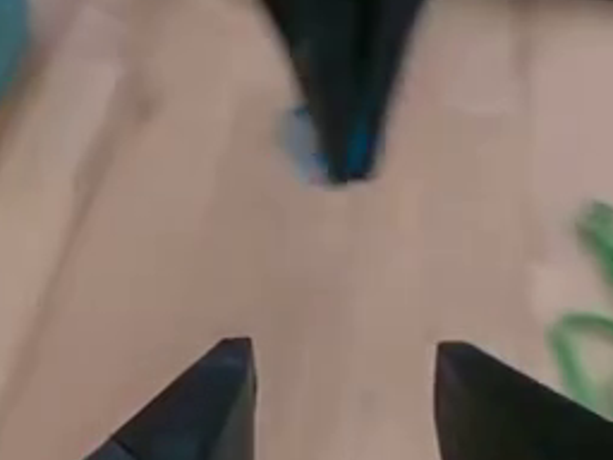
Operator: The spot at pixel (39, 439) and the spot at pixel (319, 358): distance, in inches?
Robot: 4.1
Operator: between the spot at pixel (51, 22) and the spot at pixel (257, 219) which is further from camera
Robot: spot at pixel (51, 22)
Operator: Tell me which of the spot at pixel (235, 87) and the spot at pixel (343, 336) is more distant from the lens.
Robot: spot at pixel (235, 87)
